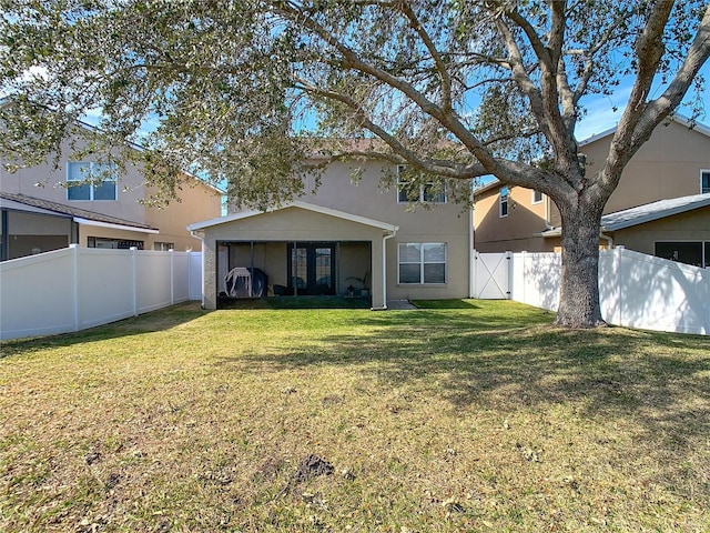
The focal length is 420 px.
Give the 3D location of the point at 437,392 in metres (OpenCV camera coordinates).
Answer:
(0.98, 1.49, 4.97)

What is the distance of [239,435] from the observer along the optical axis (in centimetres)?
386

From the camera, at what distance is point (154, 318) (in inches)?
459

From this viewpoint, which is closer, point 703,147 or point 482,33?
point 482,33

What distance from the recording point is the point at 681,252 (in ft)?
42.5

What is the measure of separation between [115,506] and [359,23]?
7630 millimetres

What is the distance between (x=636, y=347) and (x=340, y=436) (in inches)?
211

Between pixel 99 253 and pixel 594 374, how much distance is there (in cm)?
1082

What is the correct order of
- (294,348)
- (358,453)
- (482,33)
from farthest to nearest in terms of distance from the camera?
1. (482,33)
2. (294,348)
3. (358,453)

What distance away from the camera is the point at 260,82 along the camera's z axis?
235 inches

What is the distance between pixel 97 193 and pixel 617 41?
57.0ft

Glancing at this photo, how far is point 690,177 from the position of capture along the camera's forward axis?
1650 cm

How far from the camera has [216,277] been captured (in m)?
13.8

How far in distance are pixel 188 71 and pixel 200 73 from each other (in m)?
0.37

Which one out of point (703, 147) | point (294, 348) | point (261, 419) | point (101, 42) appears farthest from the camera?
point (703, 147)

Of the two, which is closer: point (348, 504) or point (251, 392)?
point (348, 504)

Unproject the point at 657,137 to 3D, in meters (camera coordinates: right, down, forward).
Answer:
(11.71, -5.01, 16.23)

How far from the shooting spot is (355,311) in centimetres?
1329

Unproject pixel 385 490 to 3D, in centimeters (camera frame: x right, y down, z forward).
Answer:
(22, 164, 307)

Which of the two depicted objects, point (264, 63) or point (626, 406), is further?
point (264, 63)

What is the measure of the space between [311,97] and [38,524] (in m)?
7.10

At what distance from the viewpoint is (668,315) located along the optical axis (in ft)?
30.1

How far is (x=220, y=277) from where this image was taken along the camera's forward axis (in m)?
17.5
